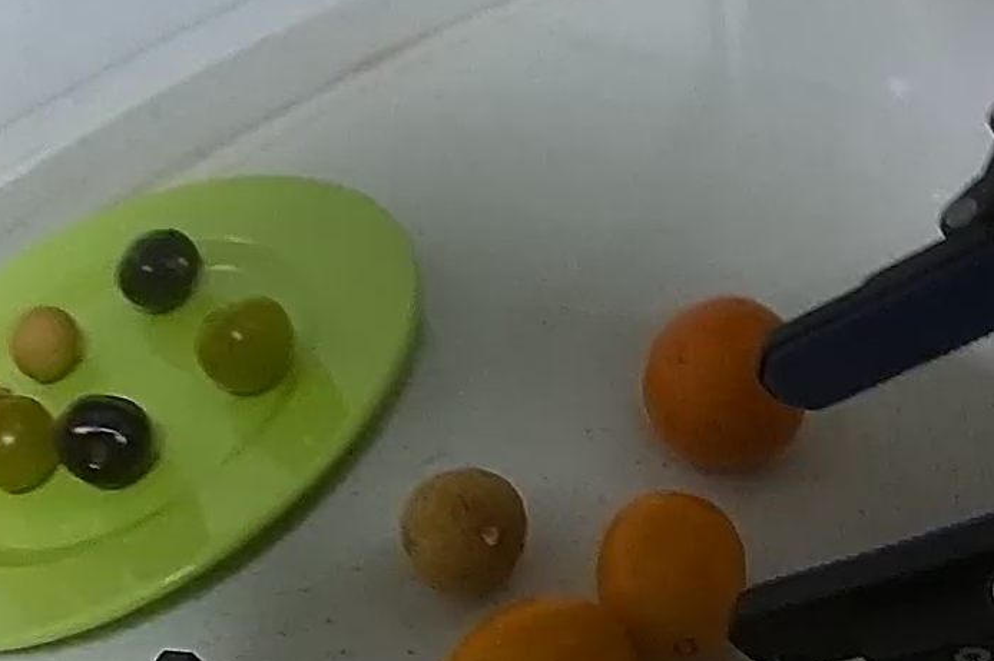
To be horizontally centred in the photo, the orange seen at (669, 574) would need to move left.
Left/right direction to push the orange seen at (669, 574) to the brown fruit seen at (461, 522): left.
